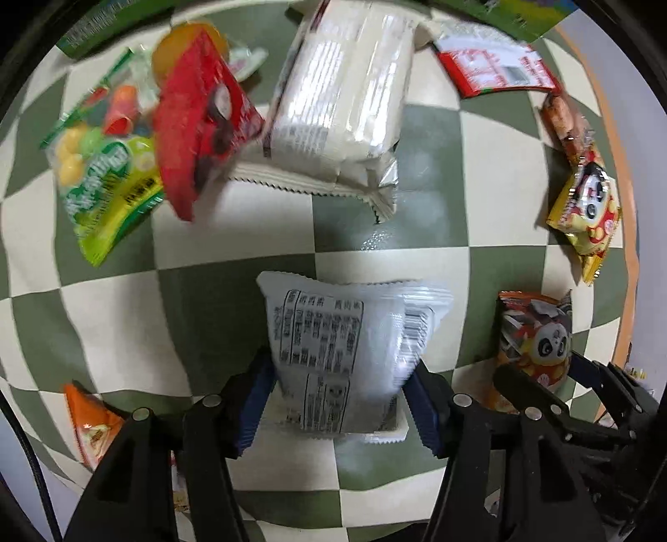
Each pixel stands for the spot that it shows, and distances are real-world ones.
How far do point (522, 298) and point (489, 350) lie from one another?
1.27 inches

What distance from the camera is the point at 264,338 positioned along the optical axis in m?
0.102

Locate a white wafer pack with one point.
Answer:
[345,96]

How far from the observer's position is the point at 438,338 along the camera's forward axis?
10.8 cm

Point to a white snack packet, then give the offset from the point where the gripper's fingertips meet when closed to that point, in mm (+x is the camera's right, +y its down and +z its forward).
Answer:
[345,355], offset (4, -9, -44)

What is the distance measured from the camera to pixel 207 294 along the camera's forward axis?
0.312 ft

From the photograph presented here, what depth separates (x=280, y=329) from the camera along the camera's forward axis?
0.087 metres

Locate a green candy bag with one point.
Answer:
[104, 183]

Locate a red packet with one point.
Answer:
[200,121]

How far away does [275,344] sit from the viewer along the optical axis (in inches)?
3.49

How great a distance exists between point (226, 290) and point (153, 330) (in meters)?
0.045

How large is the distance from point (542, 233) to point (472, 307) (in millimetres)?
61

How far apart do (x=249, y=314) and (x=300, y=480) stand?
0.116 meters

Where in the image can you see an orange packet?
[91, 421]

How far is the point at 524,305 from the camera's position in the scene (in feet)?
0.338

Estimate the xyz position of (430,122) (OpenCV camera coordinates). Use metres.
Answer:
(0.040, -0.068, 0.088)

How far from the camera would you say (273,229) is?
0.305 ft

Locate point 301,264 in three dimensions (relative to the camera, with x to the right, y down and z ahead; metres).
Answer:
(-0.013, -0.007, 0.097)

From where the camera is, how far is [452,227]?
97 millimetres
